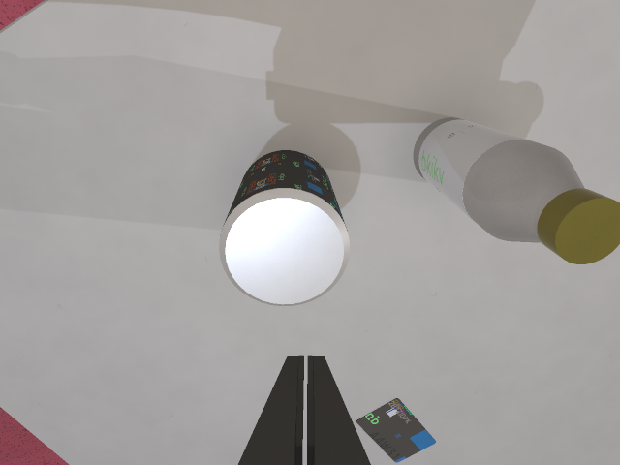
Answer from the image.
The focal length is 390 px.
The spot at pixel (554, 391) - up or down from the gripper axis in the wrist image?
down
Quick one: is the card leftward of the tool tip? Yes or no?
No.
What's the sideways correction so the jaws line up with the can? Use m. Number only. Positive means right.
-0.012
Tell me the gap between the fingertips and the spot at pixel (255, 67). Use m. Number only.
0.235
